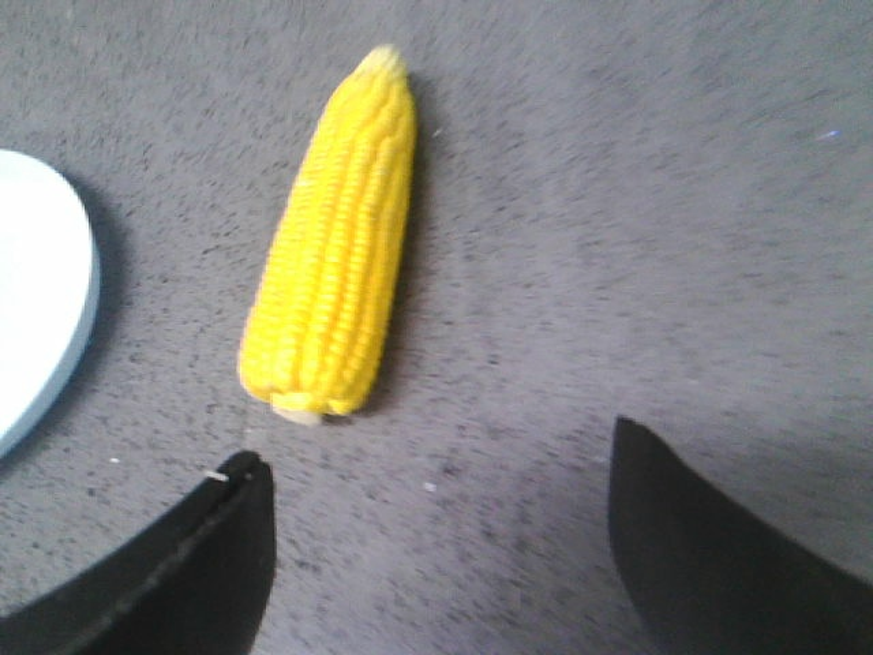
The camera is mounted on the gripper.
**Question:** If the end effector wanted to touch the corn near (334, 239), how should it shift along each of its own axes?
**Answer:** 4.1 cm left / 0.7 cm up / 15.1 cm forward

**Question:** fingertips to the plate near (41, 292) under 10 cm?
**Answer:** no

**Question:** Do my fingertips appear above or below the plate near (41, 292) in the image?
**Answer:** below

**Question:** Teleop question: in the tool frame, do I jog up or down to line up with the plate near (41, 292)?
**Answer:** down

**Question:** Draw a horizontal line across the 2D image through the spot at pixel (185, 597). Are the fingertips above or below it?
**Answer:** above

